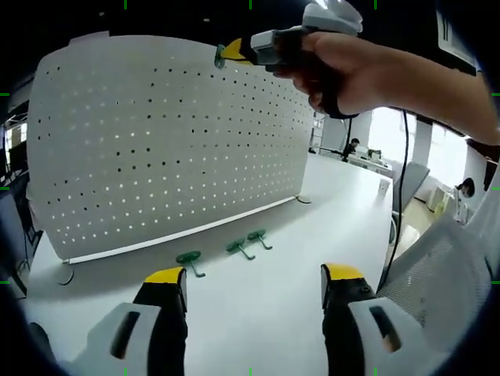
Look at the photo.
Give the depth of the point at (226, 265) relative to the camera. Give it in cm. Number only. 26.0
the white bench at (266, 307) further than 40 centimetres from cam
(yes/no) no
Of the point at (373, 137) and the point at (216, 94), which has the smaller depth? point at (216, 94)
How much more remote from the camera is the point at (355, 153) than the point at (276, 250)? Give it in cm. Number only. 314.5
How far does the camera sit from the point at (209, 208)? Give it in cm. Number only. 34.5
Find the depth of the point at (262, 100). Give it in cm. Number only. 33.6
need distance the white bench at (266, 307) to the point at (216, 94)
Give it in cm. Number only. 35.3
